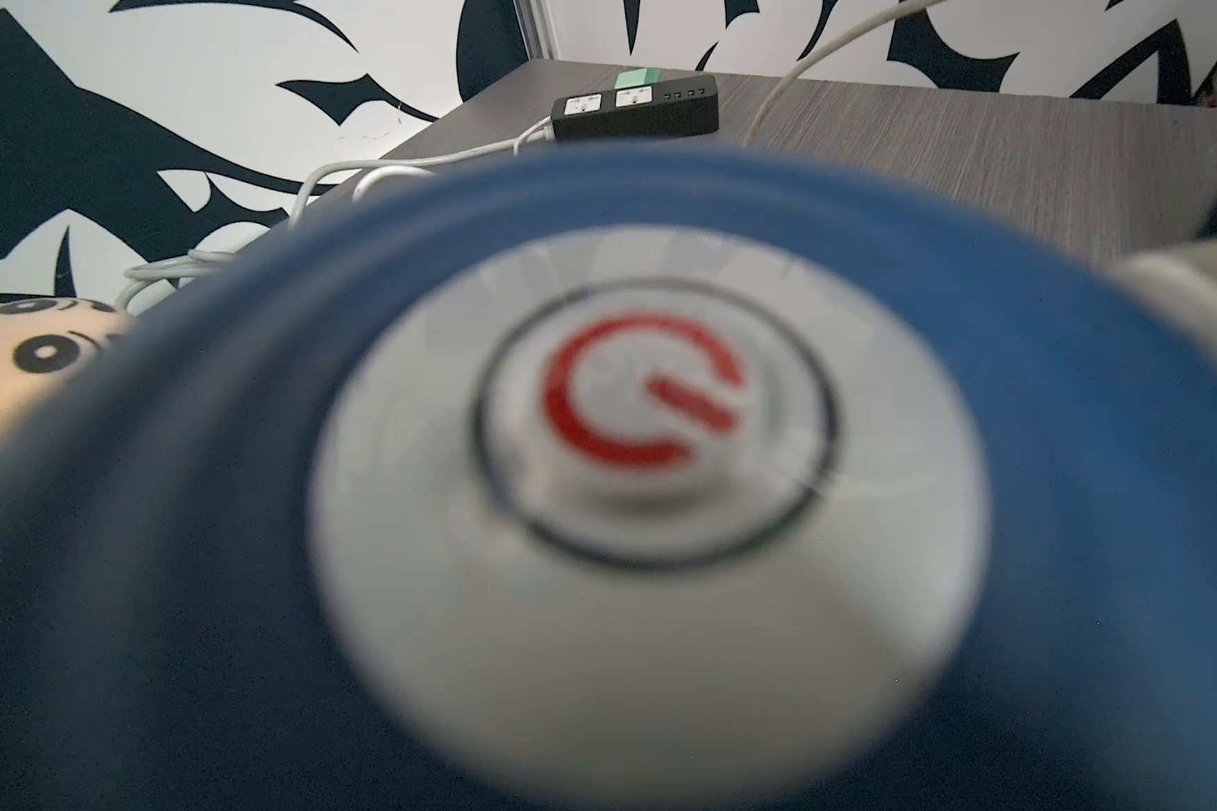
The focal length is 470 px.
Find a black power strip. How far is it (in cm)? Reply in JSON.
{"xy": [664, 109], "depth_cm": 43.2}
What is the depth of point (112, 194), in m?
0.390
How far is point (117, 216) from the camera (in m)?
0.395
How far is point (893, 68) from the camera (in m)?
0.498
